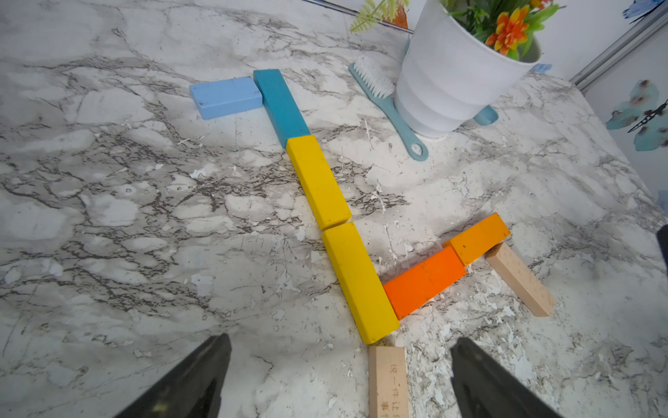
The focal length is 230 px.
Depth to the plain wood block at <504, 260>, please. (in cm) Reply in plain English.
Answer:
The plain wood block at <504, 260> has a depth from the camera of 24.9 centimetres.
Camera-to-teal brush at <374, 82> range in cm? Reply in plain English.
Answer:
The depth of the teal brush at <374, 82> is 30.6 centimetres.
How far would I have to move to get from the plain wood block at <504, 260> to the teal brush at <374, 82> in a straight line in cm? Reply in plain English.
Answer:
Between the plain wood block at <504, 260> and the teal brush at <374, 82>, the distance is 25.0 centimetres.
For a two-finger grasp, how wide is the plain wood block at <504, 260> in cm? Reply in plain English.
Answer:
The width of the plain wood block at <504, 260> is 2.8 centimetres.
